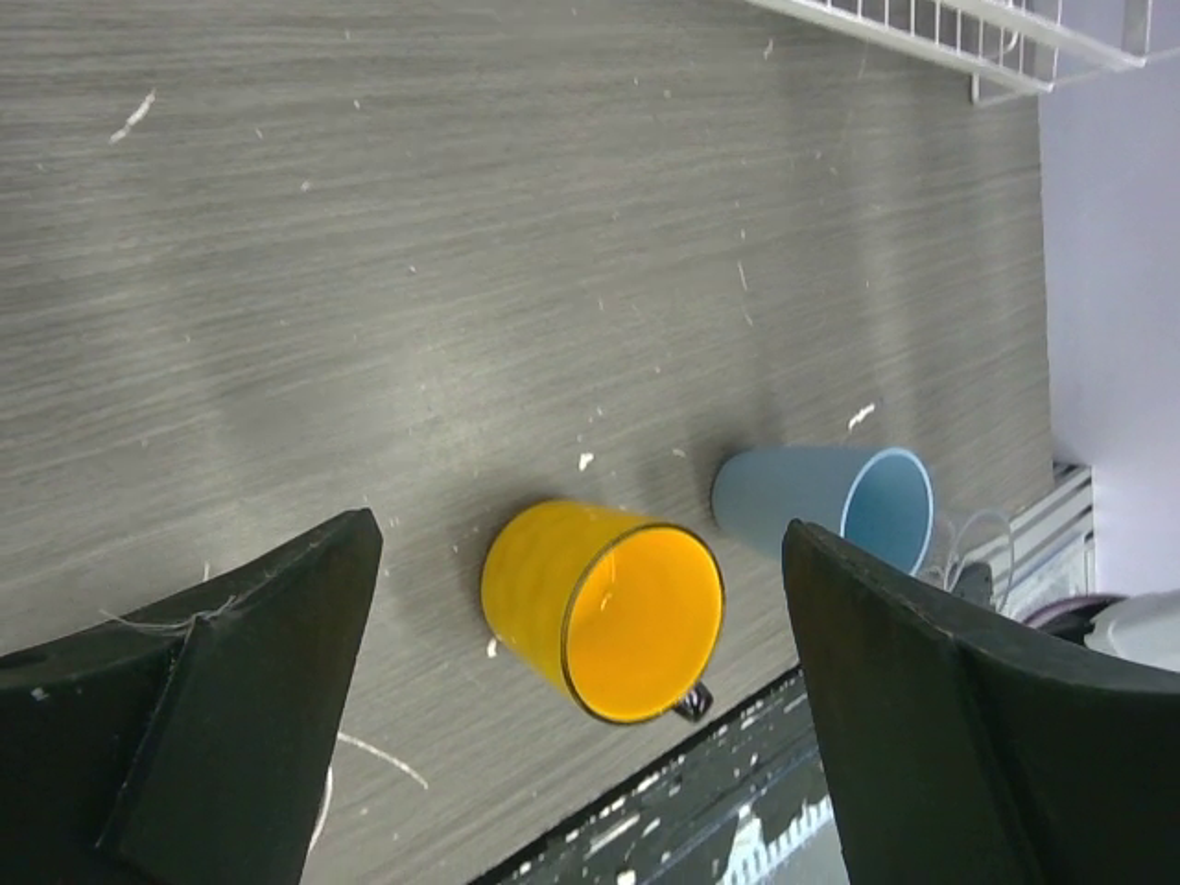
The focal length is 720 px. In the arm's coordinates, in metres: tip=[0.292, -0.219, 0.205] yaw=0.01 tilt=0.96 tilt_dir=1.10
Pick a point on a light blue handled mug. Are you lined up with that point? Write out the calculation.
Light blue handled mug: at (871, 496)
Where the gripper would land if lowered straight down: (336, 456)
Offset right in the picture ≈ 0.274 m
Offset up in the picture ≈ -0.027 m
Picture right, in the arm's axes = (cos(yaw), sin(yaw)) = (cos(0.01), sin(0.01)) = (1.000, 0.010)
Picture up, in the arm's axes = (-sin(yaw), cos(yaw)) = (-0.010, 1.000)
Move = offset right · picture right + offset up · picture up = 0.274 · (1.000, 0.010) + (-0.027) · (-0.010, 1.000) = (0.274, -0.024) m
Goal = tip + move = (0.292, -0.219) + (0.274, -0.024) = (0.566, -0.243) m
Distance to move = √(0.274² + (-0.024)²) = 0.275 m
Lined up (within 0.02 m)? 0.275 ≥ 0.02, so no
